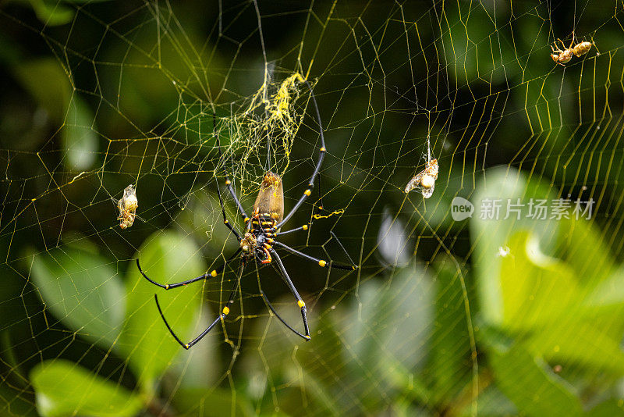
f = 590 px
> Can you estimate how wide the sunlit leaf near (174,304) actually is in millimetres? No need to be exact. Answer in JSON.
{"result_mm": 56}
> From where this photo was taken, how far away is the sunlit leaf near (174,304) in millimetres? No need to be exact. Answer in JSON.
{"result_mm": 346}
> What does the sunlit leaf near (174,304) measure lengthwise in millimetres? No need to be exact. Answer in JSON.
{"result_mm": 90}
